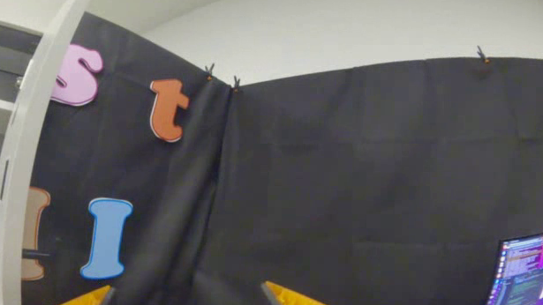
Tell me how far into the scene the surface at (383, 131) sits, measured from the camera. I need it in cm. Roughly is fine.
Depth: 87 cm.
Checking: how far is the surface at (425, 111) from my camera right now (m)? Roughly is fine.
Its depth is about 0.84 m.
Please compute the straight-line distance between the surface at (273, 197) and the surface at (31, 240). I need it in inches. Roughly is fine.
Best guess: 29 in.
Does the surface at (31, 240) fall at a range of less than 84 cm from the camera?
yes
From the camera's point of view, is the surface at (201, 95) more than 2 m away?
no
